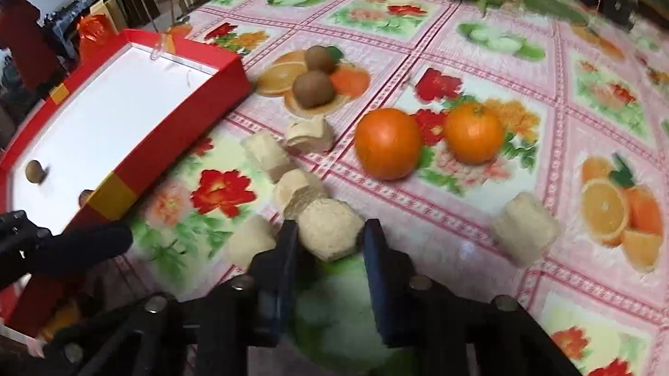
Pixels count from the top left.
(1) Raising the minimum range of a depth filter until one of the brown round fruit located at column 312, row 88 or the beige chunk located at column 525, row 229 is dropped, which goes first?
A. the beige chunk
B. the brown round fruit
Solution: A.
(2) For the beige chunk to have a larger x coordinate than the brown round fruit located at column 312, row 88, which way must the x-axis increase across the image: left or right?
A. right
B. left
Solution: A.
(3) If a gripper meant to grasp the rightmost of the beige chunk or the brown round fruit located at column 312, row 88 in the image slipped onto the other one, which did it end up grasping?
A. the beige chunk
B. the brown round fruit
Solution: B.
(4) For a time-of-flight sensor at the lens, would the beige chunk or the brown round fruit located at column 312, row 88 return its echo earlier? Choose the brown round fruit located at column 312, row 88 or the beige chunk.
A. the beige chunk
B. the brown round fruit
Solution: A.
